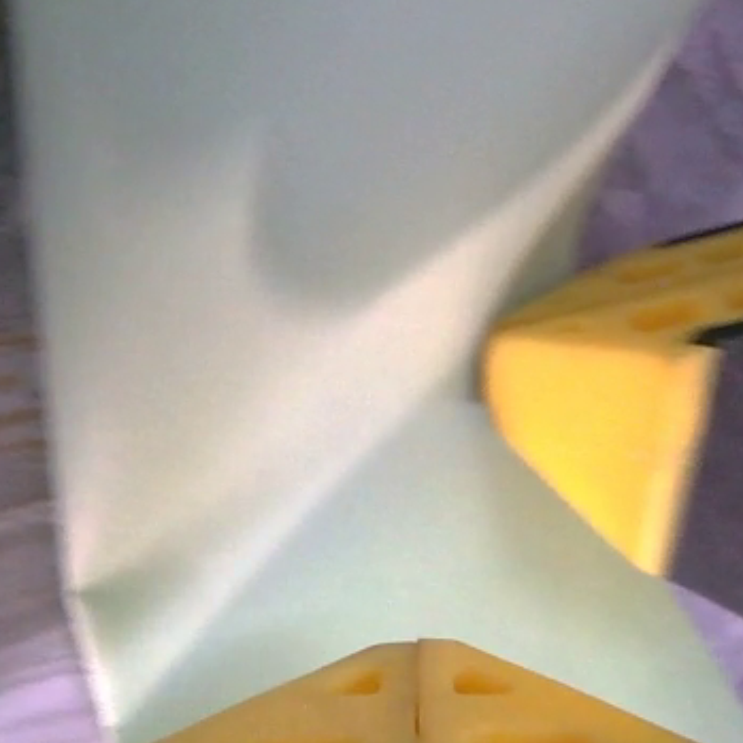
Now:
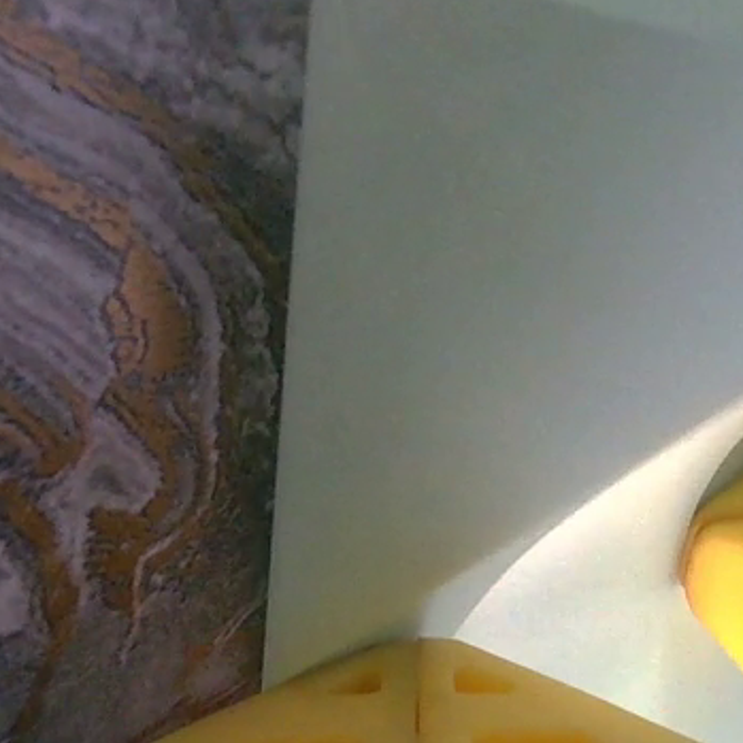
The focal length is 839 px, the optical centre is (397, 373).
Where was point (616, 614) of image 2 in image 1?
[405, 425]
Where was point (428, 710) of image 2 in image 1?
on the gripper
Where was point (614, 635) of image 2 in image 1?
[406, 450]
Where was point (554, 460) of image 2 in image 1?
[304, 221]
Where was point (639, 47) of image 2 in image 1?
out of view
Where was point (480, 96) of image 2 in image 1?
out of view
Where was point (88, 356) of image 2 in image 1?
out of view
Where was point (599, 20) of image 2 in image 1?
out of view
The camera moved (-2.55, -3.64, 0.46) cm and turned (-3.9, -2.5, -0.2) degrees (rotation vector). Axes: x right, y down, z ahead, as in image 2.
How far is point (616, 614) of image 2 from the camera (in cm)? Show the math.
In image 1: (405, 425)
Lens distortion: small
Corrected for the turn = (405, 425) rotated by (3.9, 2.5, 0.2) degrees = (442, 368)
Disparity in y = 368 - 614 = -246 px
Pixels from centre = 368 - 373 = -5 px
Depth = (focal length × move down - pixels from centre × move ahead) / disparity = (839 × (-3.64) - (-5) × 0.46) / (-246) = (-3053.96 - (-2.3)) / (-246) = -3051.66 / (-246) = 12.4 cm
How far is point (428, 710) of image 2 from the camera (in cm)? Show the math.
In image 1: it moves with the camera, so can't triangulate
Depth ≈ 7.4 cm
